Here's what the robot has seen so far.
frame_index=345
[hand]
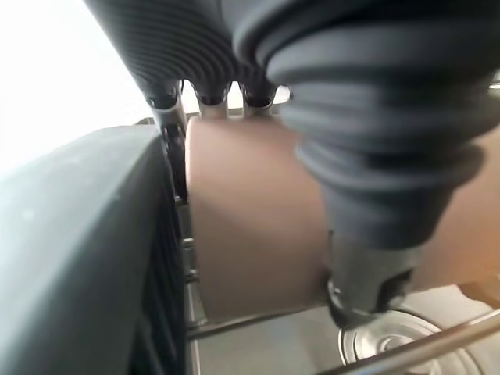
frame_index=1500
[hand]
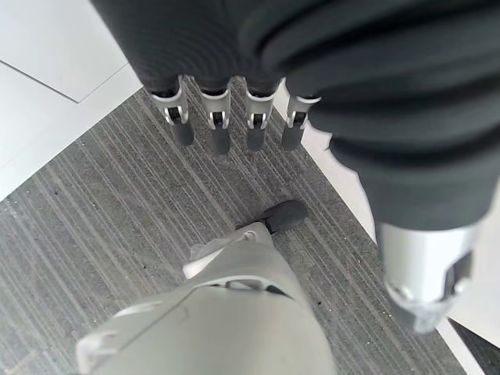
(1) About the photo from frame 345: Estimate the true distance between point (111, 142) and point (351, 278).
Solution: They're about 11.0 cm apart.
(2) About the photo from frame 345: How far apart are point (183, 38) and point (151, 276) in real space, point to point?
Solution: ~6.9 cm
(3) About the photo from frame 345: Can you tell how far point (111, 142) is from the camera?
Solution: It's roughly 10.7 cm from the lens.
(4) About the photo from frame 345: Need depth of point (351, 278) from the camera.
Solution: Approximately 7.3 cm.
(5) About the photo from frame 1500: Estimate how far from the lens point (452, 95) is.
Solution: Close to 4.2 cm.
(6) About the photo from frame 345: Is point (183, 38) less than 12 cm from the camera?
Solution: Yes.
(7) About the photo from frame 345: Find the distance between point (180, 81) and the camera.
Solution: Looks like 10.8 cm.
